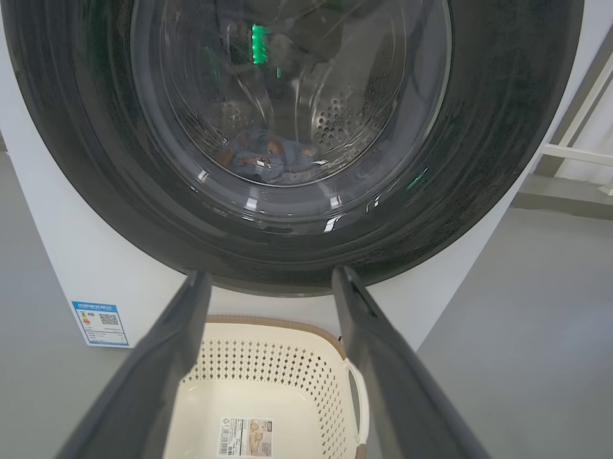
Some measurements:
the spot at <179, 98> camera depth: 314 mm
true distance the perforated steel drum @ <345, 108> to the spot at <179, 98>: 176 mm
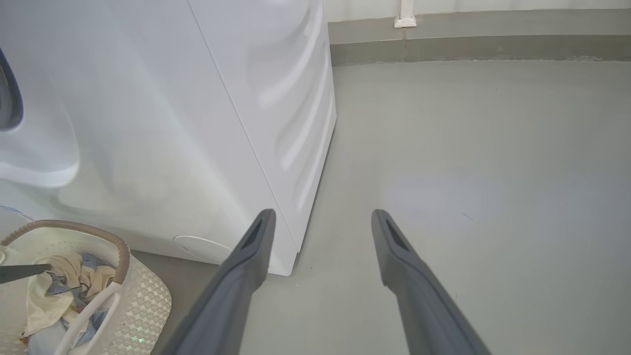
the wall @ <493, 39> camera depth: 659 mm
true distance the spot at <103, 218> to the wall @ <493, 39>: 987 mm
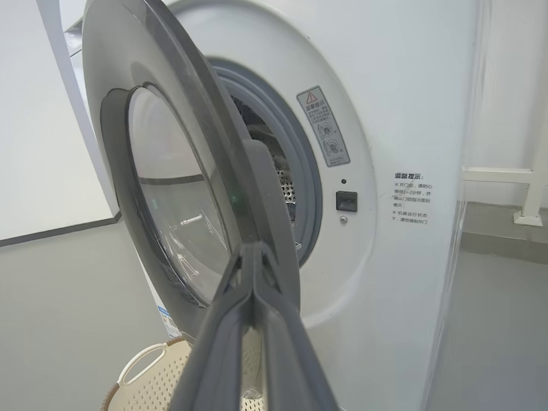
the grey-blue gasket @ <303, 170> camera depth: 323 mm
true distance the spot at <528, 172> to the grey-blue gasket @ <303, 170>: 873 mm
